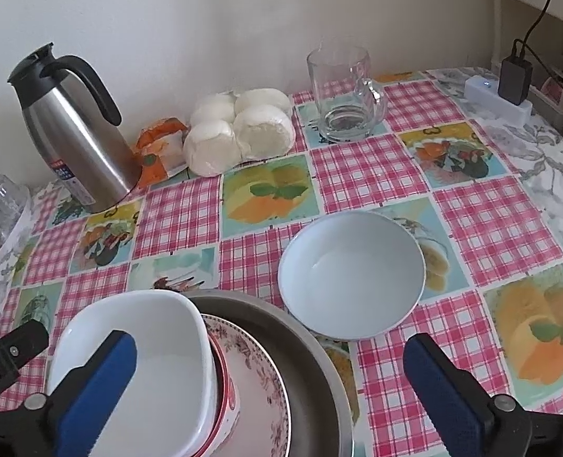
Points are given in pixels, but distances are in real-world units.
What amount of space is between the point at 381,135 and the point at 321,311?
0.280m

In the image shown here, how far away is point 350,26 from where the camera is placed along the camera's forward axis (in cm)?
48.7

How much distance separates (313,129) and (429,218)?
227mm

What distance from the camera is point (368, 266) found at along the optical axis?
0.267 meters

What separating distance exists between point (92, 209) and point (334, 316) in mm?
426

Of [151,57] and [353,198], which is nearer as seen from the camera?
[353,198]

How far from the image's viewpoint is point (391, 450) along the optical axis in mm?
191

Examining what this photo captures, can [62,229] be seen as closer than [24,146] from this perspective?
Yes

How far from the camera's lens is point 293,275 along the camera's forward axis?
0.260 meters

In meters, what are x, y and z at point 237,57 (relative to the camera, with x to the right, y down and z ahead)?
(-0.075, -0.307, 0.515)

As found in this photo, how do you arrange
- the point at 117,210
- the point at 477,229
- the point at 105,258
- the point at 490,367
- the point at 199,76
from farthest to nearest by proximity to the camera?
the point at 199,76
the point at 117,210
the point at 105,258
the point at 477,229
the point at 490,367

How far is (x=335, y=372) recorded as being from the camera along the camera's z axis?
0.610 feet

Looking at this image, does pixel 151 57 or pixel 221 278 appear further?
pixel 151 57

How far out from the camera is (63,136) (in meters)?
0.365

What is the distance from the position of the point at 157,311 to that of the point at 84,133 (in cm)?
34.2

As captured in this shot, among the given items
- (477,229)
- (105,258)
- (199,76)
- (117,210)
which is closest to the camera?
(477,229)

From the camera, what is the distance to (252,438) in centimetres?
18.7

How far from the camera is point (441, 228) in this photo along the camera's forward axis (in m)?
0.303

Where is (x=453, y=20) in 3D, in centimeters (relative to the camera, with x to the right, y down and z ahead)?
(34.2, -41.0, 46.6)

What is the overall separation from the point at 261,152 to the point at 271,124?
47 millimetres

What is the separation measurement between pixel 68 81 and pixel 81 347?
38.1 centimetres

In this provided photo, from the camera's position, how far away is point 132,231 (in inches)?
16.20

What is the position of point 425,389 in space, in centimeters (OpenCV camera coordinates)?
(4.6, 5.0, 8.5)
